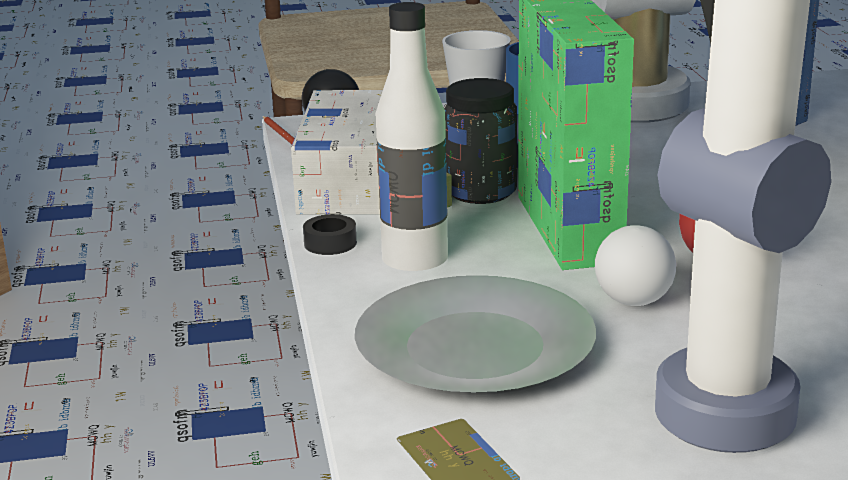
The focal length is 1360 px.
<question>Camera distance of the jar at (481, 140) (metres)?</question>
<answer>1.30</answer>
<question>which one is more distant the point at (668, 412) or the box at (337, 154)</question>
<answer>box at (337, 154)</answer>
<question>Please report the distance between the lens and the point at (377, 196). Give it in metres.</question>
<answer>1.31</answer>
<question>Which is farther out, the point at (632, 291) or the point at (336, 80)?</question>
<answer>point at (336, 80)</answer>
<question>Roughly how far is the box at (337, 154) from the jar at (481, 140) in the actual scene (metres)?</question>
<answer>0.14</answer>
